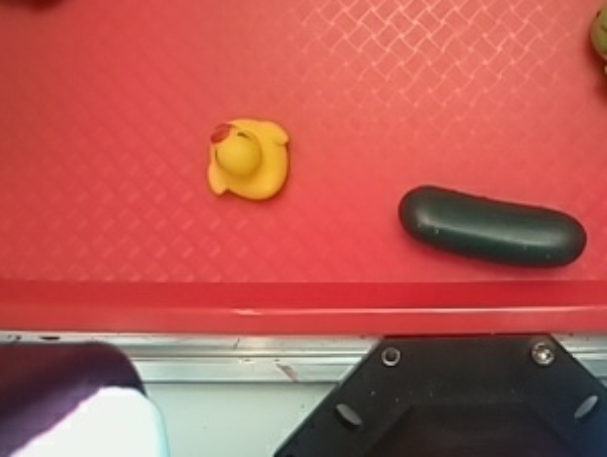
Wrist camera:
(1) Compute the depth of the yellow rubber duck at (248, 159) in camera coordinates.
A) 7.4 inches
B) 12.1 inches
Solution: B
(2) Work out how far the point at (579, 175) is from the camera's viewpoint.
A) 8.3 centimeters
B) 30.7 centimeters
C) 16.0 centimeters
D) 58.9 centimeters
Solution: B
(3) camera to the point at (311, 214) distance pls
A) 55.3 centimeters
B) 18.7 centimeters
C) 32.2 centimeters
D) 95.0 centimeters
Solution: C
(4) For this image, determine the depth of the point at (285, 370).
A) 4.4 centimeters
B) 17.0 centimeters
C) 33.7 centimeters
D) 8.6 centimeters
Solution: C
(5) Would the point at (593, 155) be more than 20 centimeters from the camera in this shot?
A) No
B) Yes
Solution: B
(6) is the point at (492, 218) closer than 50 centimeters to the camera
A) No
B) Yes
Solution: B
